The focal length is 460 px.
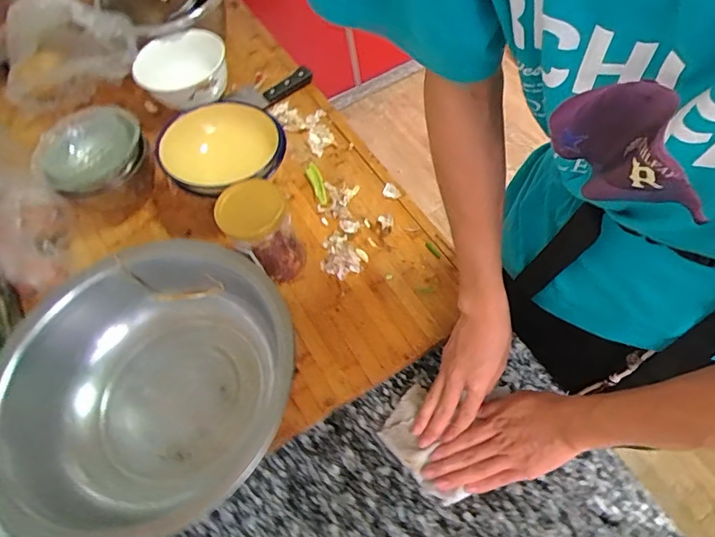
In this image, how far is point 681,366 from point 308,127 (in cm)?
63.6

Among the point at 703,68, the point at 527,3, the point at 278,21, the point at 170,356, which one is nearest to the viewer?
the point at 703,68

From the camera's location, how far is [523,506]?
1.591ft

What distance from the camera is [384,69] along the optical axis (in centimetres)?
181.3

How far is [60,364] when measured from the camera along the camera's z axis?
1.903ft

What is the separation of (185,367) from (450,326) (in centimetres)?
35.2

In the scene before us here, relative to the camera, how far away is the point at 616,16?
222 millimetres

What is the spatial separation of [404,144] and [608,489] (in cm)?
142.7

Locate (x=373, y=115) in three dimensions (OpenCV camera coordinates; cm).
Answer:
(6.7, -56.8, 175.4)

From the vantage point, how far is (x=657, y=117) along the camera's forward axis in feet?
0.844

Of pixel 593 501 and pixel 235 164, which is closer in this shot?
pixel 593 501

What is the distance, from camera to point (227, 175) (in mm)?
719

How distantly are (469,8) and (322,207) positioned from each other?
439 mm

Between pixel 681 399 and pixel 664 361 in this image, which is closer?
pixel 681 399

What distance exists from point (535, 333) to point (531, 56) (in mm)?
539

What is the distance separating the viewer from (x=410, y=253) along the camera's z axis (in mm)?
653

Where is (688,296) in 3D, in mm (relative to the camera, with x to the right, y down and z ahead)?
(298, 25, 382)

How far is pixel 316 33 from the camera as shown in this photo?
1618mm

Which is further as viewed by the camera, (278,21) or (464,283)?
(278,21)

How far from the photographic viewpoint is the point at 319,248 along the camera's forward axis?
67.4cm

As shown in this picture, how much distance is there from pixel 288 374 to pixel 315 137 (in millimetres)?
428

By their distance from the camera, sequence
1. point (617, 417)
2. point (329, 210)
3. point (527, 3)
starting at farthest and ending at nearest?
1. point (329, 210)
2. point (617, 417)
3. point (527, 3)

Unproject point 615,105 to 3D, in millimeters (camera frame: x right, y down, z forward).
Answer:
(157, -98, 270)
